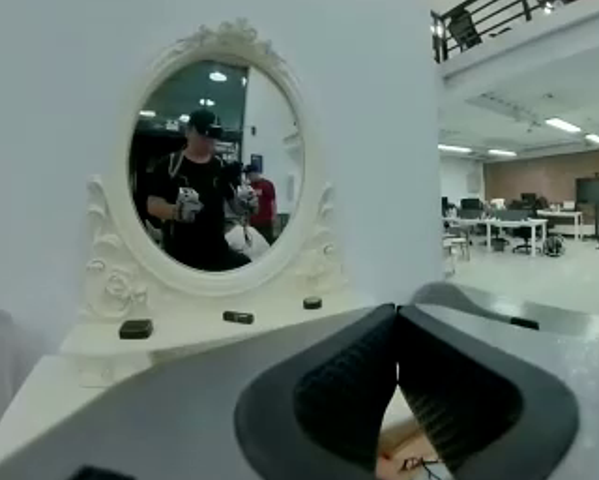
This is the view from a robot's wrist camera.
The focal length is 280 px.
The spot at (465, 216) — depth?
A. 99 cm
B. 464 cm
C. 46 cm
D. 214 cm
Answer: B
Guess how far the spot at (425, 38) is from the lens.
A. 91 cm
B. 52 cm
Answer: A
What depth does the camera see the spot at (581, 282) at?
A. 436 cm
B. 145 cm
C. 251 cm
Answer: C
